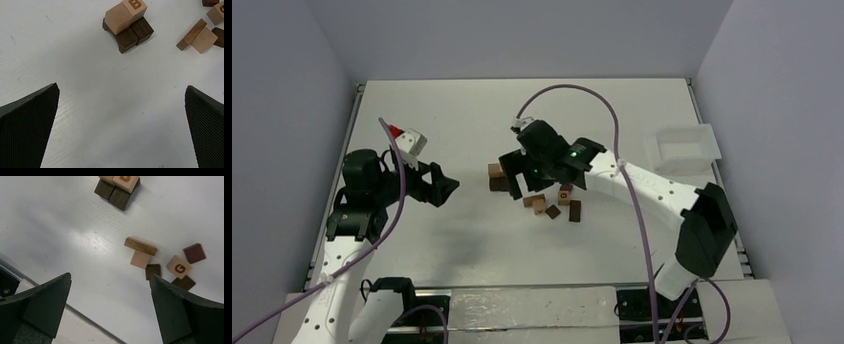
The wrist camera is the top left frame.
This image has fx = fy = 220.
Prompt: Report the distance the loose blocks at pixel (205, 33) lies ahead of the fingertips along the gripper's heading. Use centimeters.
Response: 20

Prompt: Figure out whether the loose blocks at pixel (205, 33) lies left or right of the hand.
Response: right

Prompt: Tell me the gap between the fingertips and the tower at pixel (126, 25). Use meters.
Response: 0.21

